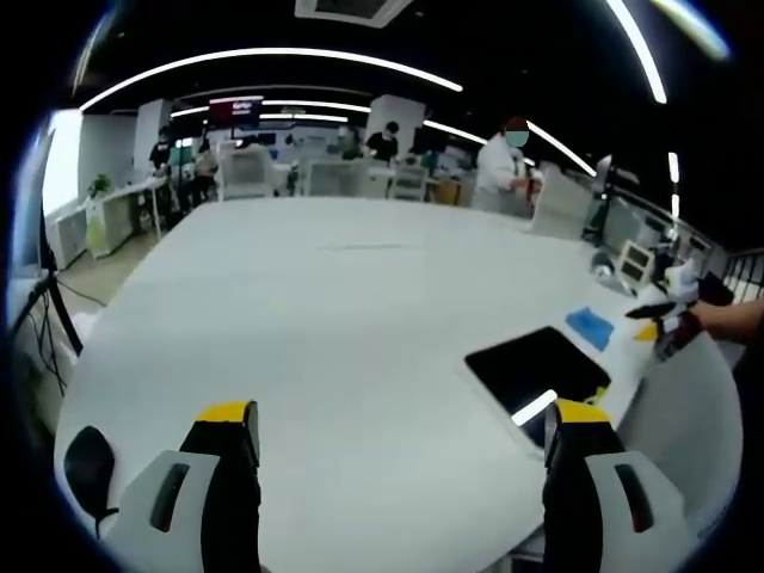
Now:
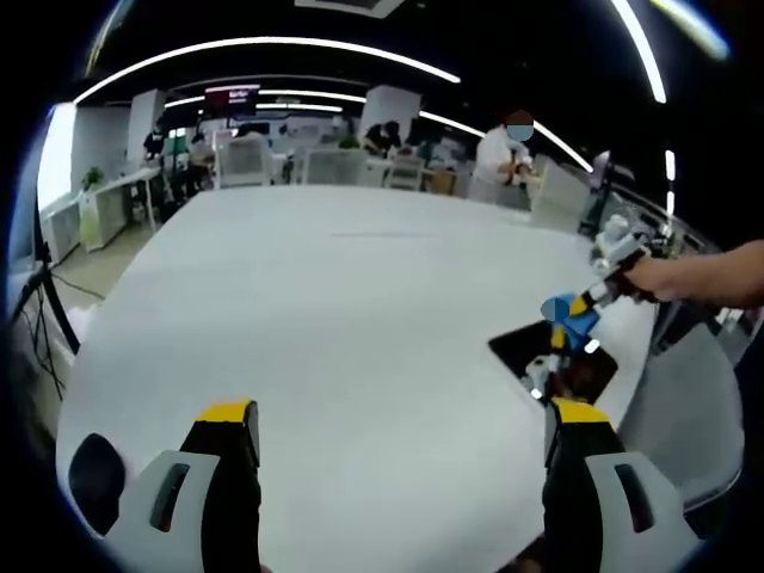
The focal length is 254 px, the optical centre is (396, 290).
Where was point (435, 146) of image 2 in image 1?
[439, 155]
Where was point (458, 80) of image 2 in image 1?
[461, 89]
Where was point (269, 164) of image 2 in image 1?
[271, 175]
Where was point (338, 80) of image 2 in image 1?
[341, 90]
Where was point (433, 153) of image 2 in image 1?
[438, 162]
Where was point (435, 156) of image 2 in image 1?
[439, 166]
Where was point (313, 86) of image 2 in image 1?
[317, 96]
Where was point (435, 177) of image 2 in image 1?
[439, 186]
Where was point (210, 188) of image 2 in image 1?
[214, 198]
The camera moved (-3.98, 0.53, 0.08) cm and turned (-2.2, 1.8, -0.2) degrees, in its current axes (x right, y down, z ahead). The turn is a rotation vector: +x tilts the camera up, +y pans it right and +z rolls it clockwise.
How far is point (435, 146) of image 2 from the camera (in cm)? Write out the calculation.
In image 1: (439, 155)
Lens distortion: too large to triangulate
Depth by eye ≈ 432.0 cm
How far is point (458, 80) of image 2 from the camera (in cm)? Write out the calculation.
In image 1: (461, 89)
Lens distortion: too large to triangulate
Depth by eye ≈ 349.9 cm
